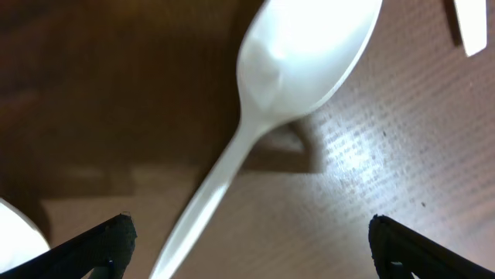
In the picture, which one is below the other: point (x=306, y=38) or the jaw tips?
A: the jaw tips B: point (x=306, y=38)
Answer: A
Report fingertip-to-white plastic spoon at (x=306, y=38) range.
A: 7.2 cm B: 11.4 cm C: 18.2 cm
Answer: A
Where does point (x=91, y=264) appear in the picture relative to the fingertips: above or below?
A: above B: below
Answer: B
